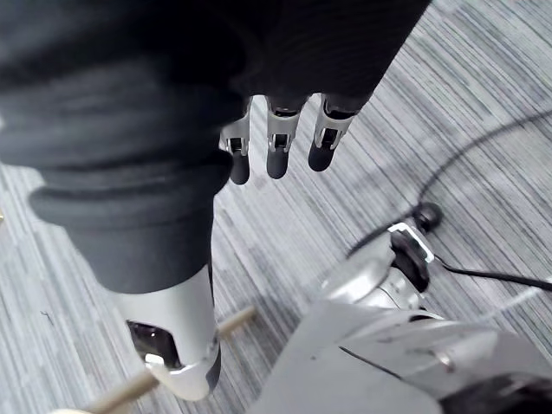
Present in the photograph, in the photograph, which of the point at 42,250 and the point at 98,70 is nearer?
the point at 98,70

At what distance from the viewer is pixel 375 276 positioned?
0.26 meters

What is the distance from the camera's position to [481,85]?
1.582 feet

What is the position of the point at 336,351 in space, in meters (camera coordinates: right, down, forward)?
(0.031, 0.074, 0.133)

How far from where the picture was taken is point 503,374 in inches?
3.59

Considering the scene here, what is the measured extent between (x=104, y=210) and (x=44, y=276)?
1233mm

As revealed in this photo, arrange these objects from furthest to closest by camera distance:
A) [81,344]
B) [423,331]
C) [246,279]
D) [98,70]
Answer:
1. [81,344]
2. [246,279]
3. [423,331]
4. [98,70]

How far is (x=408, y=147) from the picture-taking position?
52.1 centimetres

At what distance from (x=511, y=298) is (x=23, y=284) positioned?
4.922 feet

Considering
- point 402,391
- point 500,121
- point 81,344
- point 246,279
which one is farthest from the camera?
point 81,344

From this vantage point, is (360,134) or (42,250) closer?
(360,134)

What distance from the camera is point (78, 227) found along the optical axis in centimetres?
5.3

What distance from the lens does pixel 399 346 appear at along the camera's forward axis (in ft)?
0.38

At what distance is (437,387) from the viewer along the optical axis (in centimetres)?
8.7

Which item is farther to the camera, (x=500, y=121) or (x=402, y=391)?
(x=500, y=121)

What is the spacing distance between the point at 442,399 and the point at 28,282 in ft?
4.50

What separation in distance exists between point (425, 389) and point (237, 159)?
0.462 ft

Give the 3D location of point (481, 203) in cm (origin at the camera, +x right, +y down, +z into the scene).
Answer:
(35.9, -0.5, 47.2)

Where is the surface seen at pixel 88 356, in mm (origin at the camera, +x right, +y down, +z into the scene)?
(-613, 489, 819)

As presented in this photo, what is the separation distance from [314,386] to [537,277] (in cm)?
53.2

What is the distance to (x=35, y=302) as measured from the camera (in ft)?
3.11

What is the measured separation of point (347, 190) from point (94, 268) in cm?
53.3

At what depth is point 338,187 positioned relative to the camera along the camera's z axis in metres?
0.56
